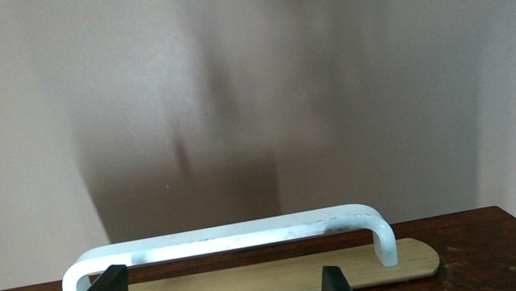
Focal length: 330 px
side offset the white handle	Right by 2.3 in
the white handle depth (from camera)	6.3 in
